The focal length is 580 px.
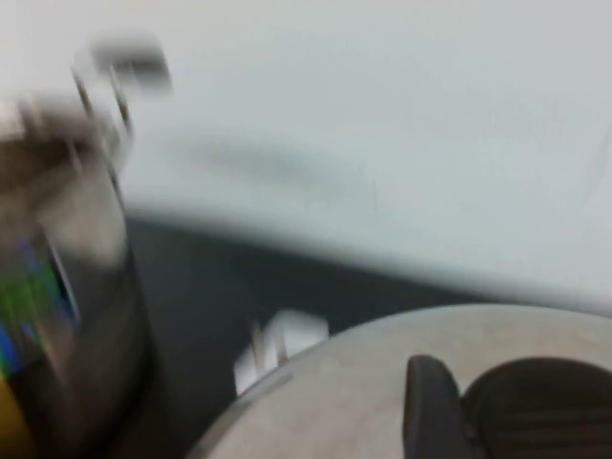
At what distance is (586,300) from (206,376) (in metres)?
0.254

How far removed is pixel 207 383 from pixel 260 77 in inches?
9.12

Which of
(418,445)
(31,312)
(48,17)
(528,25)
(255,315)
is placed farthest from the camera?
(48,17)

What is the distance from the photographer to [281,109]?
0.448 metres

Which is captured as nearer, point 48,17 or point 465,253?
point 465,253

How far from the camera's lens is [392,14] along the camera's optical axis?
0.371 metres

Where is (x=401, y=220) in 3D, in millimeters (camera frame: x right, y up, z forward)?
(73, 16, 437)

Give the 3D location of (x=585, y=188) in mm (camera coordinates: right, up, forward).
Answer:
(173, 33, 359)

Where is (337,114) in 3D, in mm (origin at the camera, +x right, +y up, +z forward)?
(24, 94, 425)

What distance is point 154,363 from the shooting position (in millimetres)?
375

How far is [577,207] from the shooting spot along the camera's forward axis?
36.7 cm

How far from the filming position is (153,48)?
1.587 feet

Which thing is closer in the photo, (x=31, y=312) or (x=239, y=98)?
(x=31, y=312)

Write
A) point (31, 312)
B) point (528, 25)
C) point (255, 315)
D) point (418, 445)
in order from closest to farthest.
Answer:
point (418, 445), point (31, 312), point (528, 25), point (255, 315)

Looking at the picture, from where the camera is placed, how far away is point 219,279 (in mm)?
459

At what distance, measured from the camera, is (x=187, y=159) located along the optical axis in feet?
1.712

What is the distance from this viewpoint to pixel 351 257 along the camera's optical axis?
1.548 feet

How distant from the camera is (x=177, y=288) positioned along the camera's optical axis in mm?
451

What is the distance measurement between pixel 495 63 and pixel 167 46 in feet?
0.862

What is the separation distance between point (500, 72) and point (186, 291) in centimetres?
26.8

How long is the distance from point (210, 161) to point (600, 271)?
316mm

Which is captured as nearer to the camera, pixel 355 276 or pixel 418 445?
pixel 418 445

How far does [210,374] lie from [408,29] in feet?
0.823
